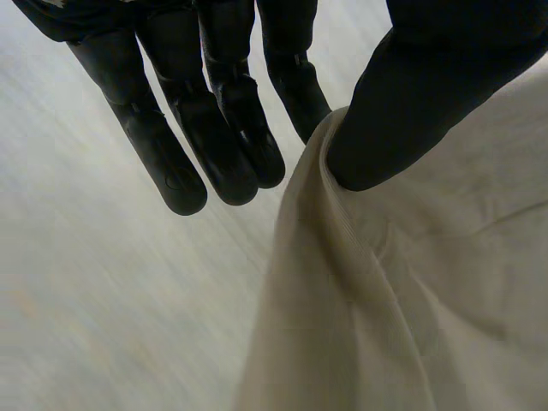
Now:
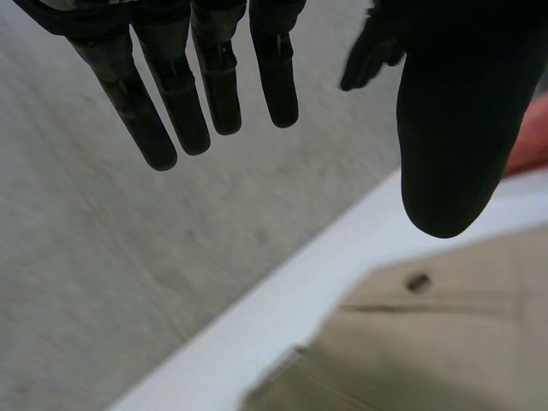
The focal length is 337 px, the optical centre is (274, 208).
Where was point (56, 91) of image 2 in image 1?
[271, 241]
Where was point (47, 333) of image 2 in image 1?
out of view
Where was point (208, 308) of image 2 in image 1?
out of view
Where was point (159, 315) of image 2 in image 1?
out of view
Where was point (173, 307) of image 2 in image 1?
out of view
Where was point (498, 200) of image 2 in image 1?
out of view
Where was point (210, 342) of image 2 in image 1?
out of view
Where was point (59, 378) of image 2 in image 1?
out of view
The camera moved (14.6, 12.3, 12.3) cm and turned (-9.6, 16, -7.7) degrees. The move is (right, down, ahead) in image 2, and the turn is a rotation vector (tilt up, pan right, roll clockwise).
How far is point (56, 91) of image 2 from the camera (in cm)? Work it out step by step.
In image 1: (271, 241)
Lens distortion: small
With the camera's turn undone = (271, 241) rotated by (9.6, -16, 7.7) degrees = (174, 177)
Disparity in x = 174 - 56 = 118 px
Pixels from centre = 174 - 274 = -100 px
Depth = (focal length · move right - pixels from centre · move ahead) / disparity = (337 · 14.6 - (-100) · 12.3) / 118 = (4920.2 - (-1230)) / 118 = 6150.2 / 118 = 52.1 cm
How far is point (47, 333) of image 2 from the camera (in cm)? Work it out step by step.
In image 1: out of view, so can't triangulate
Estimated depth ≈ 47.5 cm
